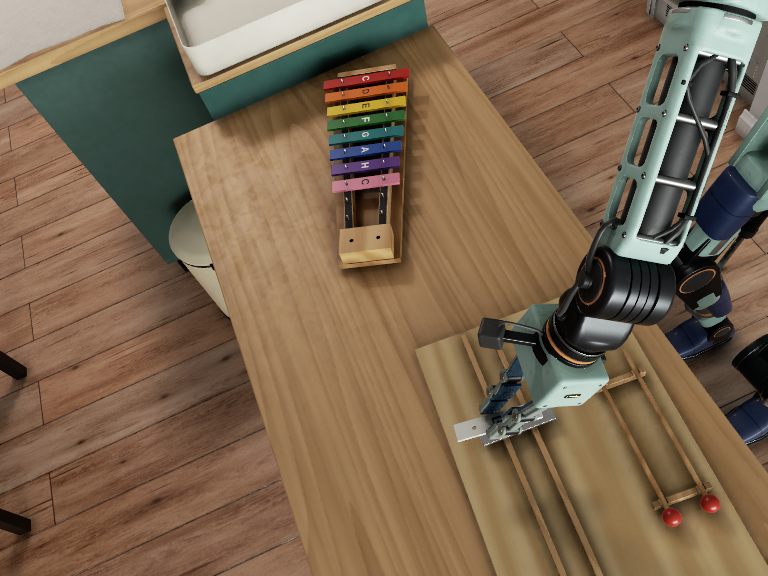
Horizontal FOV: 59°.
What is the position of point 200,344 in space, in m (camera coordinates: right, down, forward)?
(-0.563, 0.173, 2.099)

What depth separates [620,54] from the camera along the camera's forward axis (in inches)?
93.80

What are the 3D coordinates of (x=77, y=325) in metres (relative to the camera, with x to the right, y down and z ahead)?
(-0.998, 0.122, 2.229)

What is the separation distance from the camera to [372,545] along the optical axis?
0.900m

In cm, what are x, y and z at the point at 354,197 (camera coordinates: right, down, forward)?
(-5.1, -15.6, 117.9)

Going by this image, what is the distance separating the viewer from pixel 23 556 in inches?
73.13

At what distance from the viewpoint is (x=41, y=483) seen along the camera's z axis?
196.0 centimetres

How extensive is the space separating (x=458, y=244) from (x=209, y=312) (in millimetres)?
1245

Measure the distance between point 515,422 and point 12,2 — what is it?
152.7cm

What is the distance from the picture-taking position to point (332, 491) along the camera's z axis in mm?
947

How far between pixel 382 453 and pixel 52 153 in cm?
229.5

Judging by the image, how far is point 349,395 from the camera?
3.333 ft

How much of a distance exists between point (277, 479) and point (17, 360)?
3.305 feet

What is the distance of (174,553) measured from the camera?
70.17 inches

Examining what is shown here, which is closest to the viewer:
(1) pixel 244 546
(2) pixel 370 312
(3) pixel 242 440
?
(2) pixel 370 312

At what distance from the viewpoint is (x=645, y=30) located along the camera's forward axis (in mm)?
2418

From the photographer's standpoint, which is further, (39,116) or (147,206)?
(39,116)

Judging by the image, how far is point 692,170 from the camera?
6.828ft

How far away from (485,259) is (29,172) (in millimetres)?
2233

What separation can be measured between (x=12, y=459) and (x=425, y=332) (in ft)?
5.168

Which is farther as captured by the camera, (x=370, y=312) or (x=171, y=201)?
(x=171, y=201)

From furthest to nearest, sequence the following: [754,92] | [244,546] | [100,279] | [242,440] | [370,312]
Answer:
[100,279]
[754,92]
[242,440]
[244,546]
[370,312]

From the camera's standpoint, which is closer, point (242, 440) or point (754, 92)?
point (242, 440)
